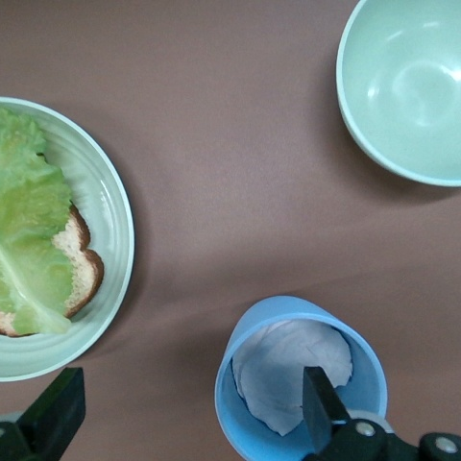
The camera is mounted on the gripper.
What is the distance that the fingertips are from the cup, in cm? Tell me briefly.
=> 5.6 cm from the fingertips.
